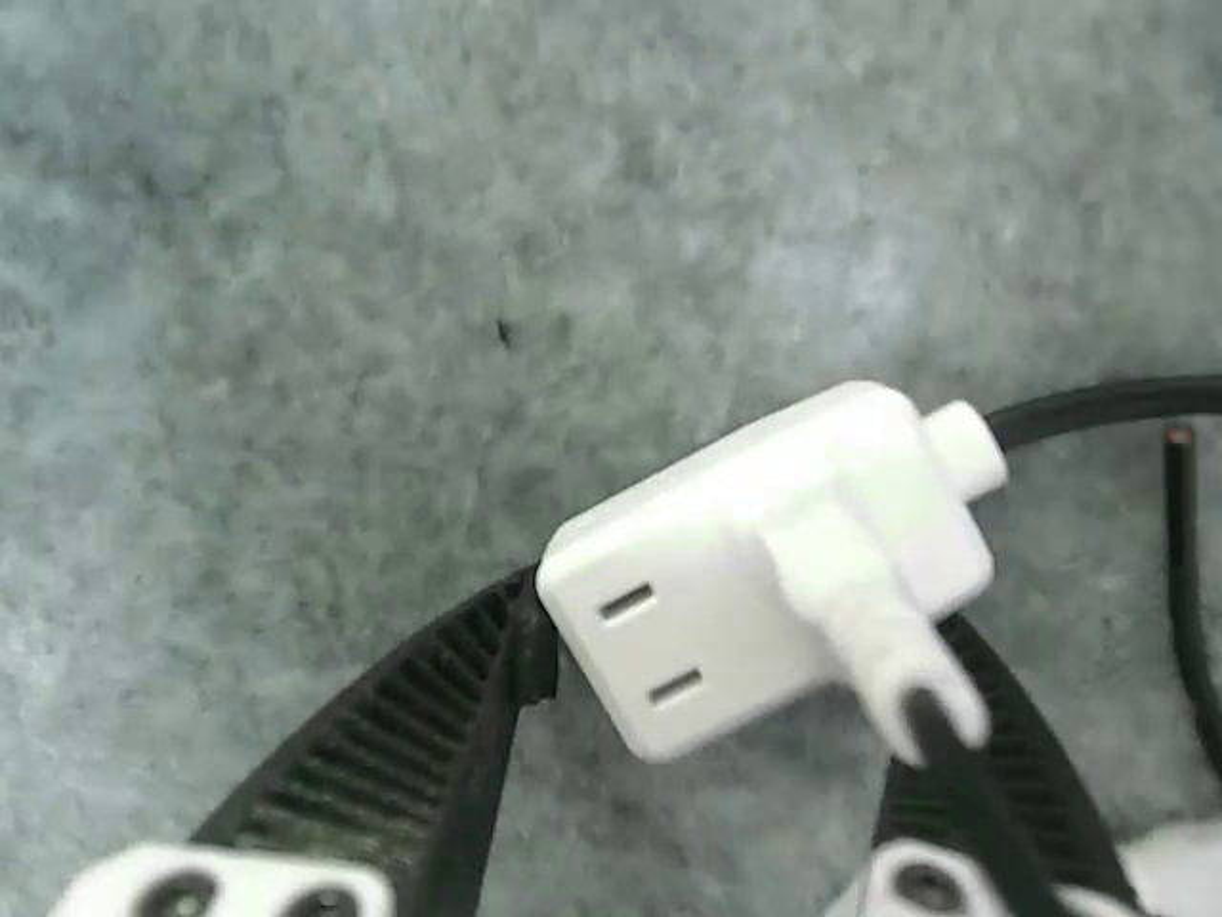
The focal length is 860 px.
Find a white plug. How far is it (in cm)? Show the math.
Position in the image: (795, 558)
Endpoints: (539, 569), (991, 572)
Size in pixels = sqrt((991 - 539)**2 + (572 - 569)**2) = 452 px
Real size ~ 5.6 cm
Depth = focal length * real size / size in pixels = 860 * 5.6 / 452 = 10.7 cm
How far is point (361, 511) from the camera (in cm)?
12.5
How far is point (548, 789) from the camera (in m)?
0.131
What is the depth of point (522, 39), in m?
0.111
